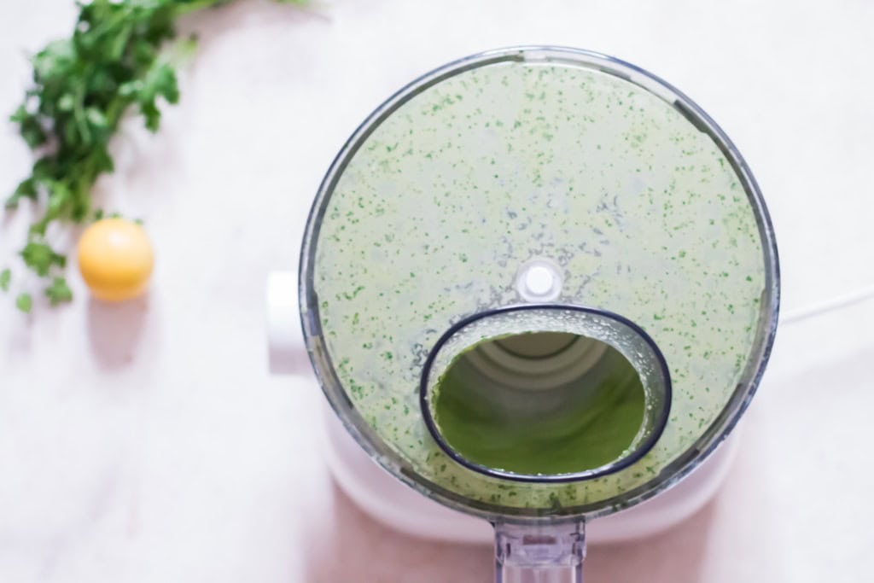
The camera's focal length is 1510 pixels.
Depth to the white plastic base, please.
approx. 76.2 centimetres
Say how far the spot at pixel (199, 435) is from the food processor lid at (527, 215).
approx. 24.7 centimetres
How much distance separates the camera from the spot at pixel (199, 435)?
approx. 82.0 centimetres
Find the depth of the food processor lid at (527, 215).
approx. 68.0 centimetres
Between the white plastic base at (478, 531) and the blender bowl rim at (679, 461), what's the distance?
approx. 13.1 centimetres
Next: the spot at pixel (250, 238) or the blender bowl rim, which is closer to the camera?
the blender bowl rim
